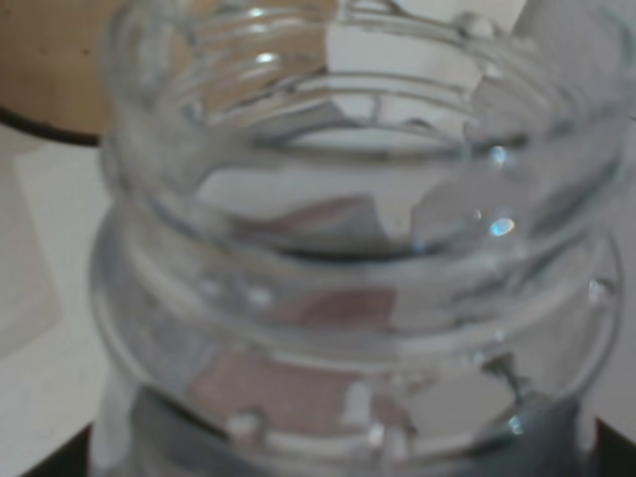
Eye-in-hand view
50 centimetres: is the surface at (39,171) farther than that from the camera? Answer yes or no. No
20 centimetres: is the surface at (77,371) farther than that from the camera? Answer yes or no. Yes
10 centimetres: is the surface at (75,376) farther than that from the camera? Answer yes or no. Yes
